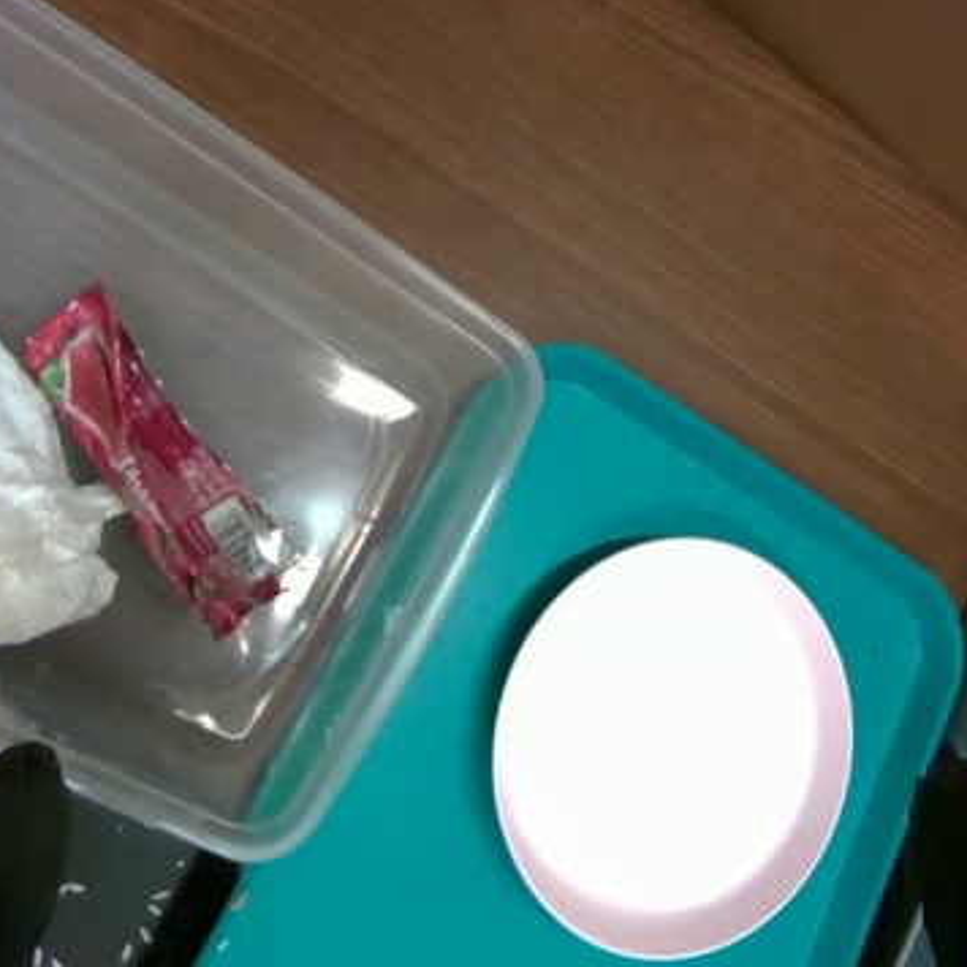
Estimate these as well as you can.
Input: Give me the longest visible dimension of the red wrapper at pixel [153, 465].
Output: 128 mm
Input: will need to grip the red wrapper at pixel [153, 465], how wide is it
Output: 35 mm
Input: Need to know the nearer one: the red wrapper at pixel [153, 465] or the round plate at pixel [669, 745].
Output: the red wrapper
